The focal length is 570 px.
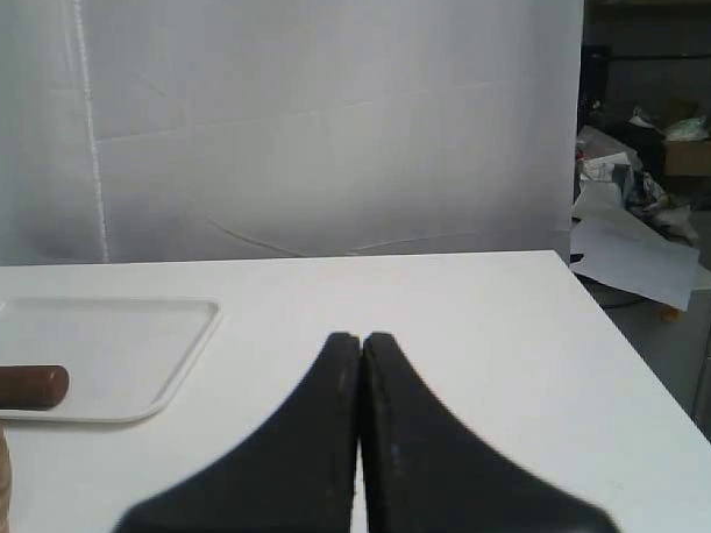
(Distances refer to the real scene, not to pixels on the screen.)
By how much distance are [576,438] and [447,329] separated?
0.168 meters

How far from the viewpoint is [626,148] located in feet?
9.411

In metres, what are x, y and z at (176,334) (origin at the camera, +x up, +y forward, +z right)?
(-0.067, 0.567, -0.176)

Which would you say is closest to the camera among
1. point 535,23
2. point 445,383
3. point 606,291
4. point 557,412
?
point 557,412

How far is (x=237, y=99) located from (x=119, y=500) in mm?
527

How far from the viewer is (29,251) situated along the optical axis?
0.830 meters

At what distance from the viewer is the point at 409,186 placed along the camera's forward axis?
793 mm

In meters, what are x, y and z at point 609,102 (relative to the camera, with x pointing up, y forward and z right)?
(0.977, 3.420, 1.513)

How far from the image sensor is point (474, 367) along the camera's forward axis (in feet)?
1.652

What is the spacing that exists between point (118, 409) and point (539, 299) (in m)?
0.419

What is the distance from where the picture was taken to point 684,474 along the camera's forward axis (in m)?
0.386

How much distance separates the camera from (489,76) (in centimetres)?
73.1

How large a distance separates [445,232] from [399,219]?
0.222ft

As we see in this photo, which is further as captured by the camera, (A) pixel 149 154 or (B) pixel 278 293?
(A) pixel 149 154

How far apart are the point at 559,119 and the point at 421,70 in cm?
19.2

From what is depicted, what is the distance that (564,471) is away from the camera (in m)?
0.392

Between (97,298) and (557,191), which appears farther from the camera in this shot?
(557,191)

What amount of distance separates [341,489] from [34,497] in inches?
15.99

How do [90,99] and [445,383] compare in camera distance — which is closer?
[445,383]

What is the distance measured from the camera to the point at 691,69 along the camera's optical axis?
3282 millimetres

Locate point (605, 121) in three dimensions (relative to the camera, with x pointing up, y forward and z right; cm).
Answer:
(87.6, 346.0, 150.9)

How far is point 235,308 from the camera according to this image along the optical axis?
0.613m

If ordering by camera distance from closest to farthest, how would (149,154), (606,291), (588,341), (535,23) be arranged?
1. (588,341)
2. (535,23)
3. (149,154)
4. (606,291)
